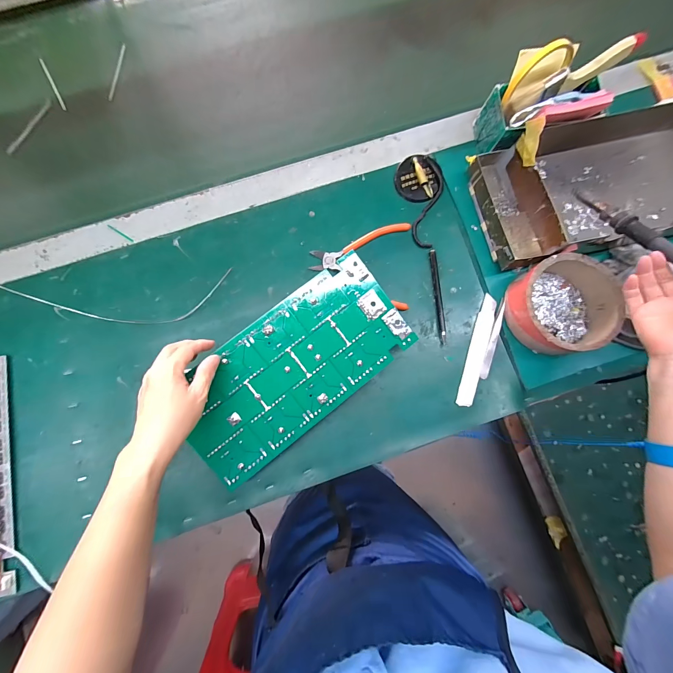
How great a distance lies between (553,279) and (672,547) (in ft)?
1.020

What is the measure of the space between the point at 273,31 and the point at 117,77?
10.22 inches

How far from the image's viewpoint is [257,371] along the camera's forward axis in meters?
0.356

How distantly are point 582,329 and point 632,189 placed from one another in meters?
0.232

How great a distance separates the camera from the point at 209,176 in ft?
1.556

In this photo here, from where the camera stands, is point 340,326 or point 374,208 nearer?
point 340,326

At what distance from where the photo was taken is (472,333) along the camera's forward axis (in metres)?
0.424

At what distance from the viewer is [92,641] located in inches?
8.37

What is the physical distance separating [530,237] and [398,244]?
173 millimetres

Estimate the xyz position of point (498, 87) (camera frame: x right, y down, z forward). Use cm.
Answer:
(21.3, -32.8, 40.0)

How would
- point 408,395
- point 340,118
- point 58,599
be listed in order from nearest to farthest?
1. point 58,599
2. point 408,395
3. point 340,118

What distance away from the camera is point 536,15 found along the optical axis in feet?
1.779

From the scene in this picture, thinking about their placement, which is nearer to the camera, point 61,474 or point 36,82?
point 61,474

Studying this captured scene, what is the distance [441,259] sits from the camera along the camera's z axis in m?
0.436

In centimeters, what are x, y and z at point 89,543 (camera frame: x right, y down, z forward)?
(-19.2, 16.1, 23.5)

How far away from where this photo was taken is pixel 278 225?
444 mm

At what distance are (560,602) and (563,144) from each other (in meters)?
1.297

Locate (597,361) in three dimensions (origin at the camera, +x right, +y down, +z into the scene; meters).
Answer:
(0.357, 0.034, 0.416)

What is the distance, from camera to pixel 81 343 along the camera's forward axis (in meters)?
0.415

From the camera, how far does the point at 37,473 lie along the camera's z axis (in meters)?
0.392

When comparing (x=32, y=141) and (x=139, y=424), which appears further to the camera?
(x=32, y=141)

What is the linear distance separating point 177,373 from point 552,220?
1.525ft

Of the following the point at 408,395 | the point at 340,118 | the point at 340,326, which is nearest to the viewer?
the point at 340,326
